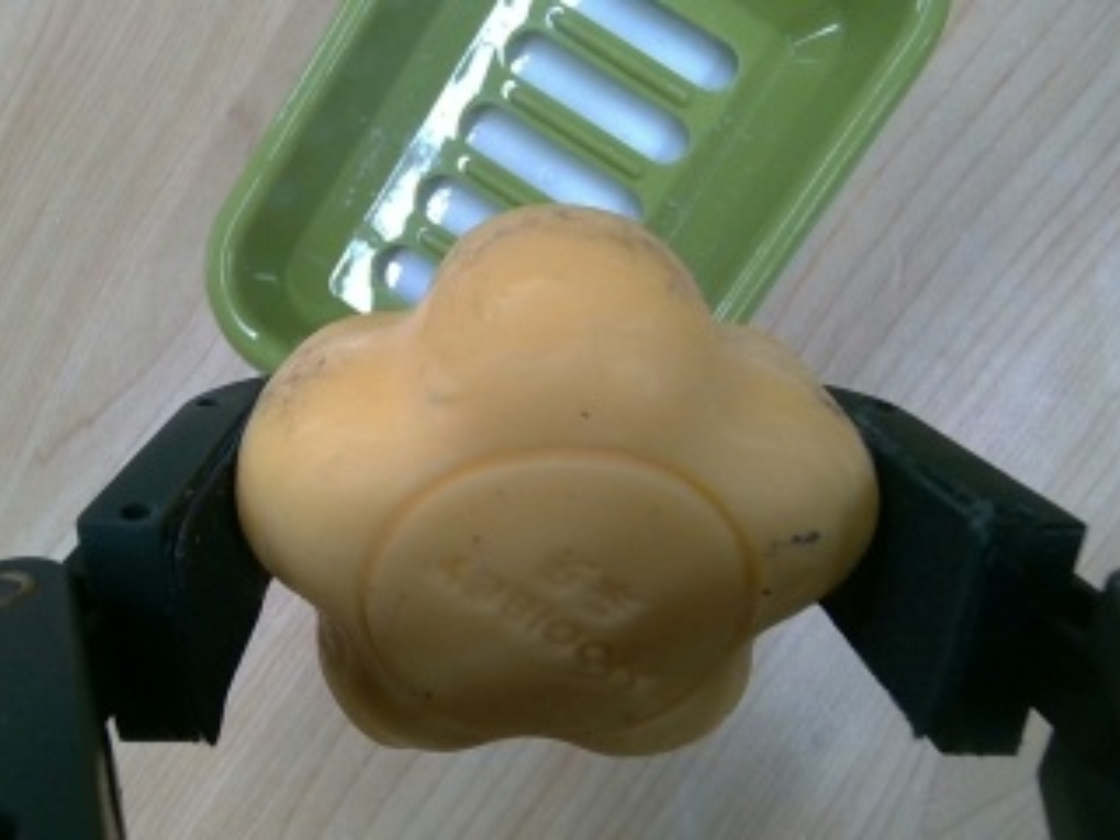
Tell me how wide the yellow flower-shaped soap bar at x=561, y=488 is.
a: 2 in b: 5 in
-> a: 2 in
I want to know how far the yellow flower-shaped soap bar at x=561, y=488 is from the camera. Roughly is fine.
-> 2 in
